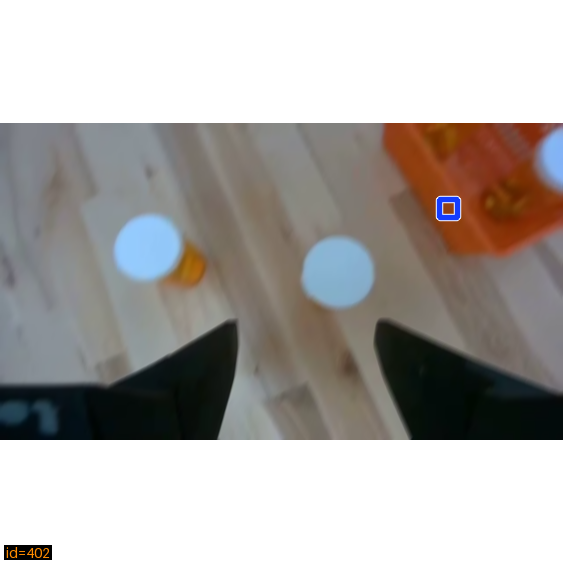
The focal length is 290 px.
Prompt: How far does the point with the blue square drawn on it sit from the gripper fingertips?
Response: 168 millimetres

